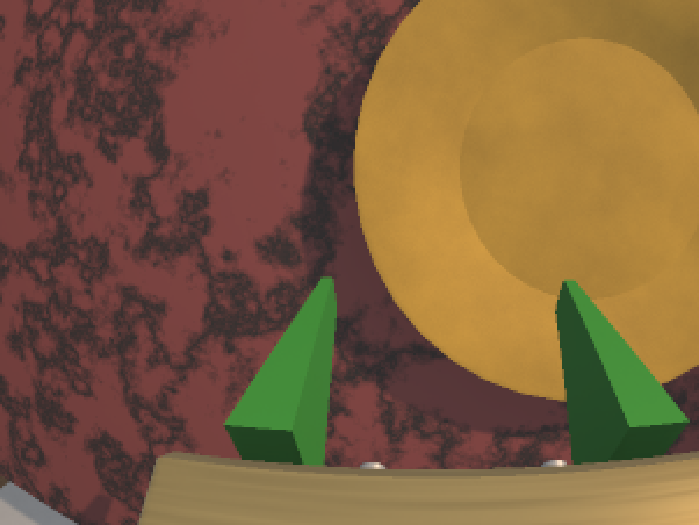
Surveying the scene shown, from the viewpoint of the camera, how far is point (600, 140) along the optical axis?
242 mm

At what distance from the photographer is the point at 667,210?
0.242 meters

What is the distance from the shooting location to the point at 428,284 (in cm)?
26.4

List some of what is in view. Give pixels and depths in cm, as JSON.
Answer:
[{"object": "plate", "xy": [577, 159], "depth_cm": 24.7}]

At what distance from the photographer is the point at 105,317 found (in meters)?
0.330

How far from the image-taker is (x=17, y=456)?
1.272 feet

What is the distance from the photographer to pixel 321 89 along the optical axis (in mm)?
271

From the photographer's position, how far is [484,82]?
24.8 cm

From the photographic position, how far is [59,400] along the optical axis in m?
0.358
